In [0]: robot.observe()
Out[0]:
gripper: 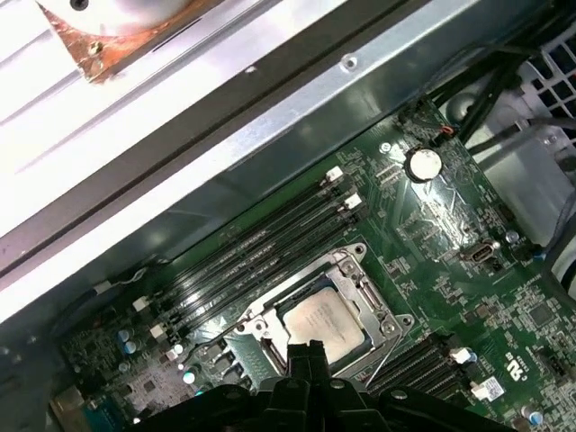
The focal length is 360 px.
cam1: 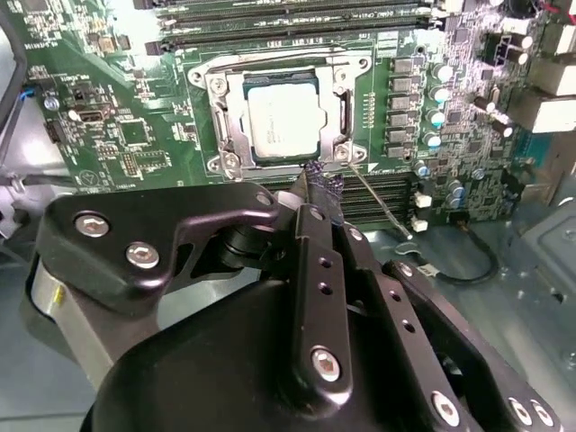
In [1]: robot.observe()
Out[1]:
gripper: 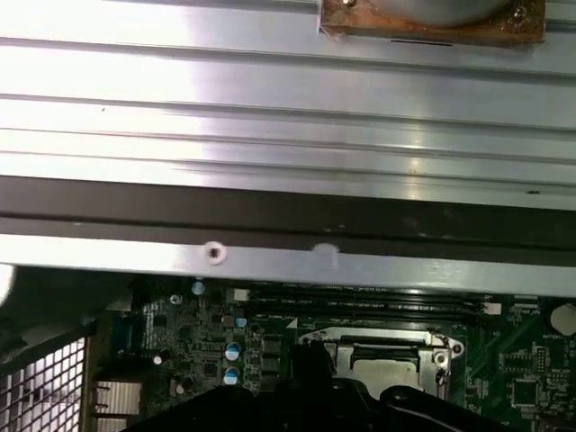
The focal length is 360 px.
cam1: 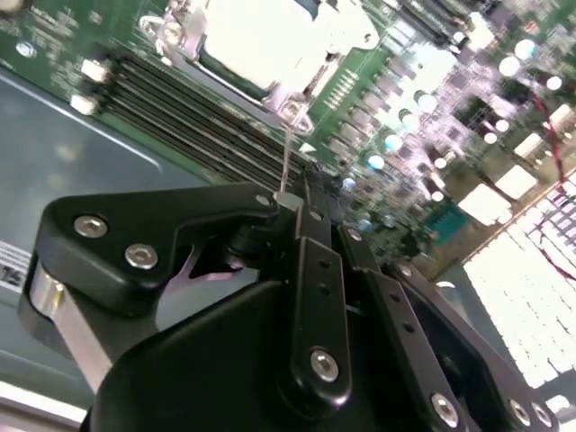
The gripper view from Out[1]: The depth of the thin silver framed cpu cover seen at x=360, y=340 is 218 millimetres.
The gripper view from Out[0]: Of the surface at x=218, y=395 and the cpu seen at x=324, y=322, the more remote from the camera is the cpu seen at x=324, y=322.
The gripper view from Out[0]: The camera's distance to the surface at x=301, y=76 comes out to 89 millimetres.
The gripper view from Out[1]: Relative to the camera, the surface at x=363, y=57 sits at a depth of 251 millimetres.
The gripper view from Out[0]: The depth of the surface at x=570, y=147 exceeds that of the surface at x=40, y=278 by 146 millimetres.
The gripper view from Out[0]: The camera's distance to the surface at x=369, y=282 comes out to 229 millimetres.
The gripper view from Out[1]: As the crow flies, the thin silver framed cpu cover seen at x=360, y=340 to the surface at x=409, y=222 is 163 millimetres.
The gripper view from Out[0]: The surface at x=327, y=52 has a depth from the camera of 89 millimetres.
